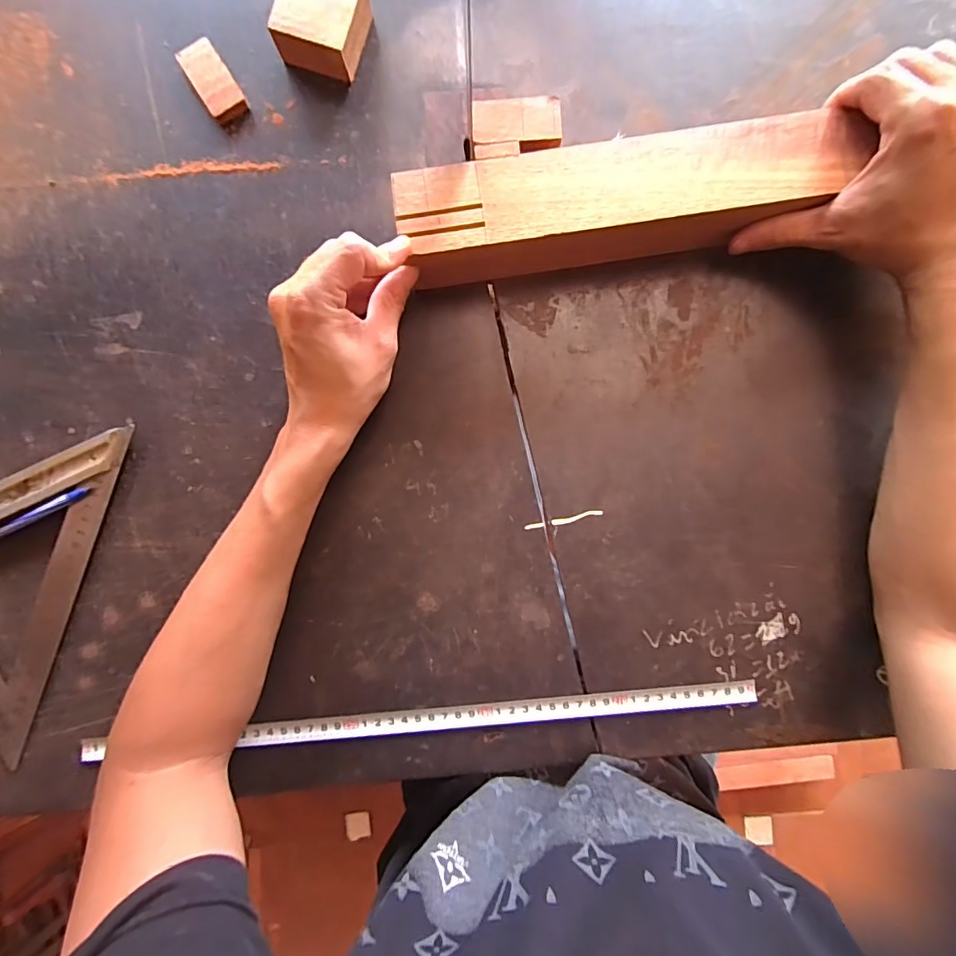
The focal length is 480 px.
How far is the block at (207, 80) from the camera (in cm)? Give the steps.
Edges: (189, 45), (236, 118)
Actual span: about 6.4 cm
Apparent span = sqrt((236 - 189)^2 + (118 - 45)^2) = 87 px
Depth = focal length * actual span / apparent span = 480 * 6.4 / 87 = 35.3 cm
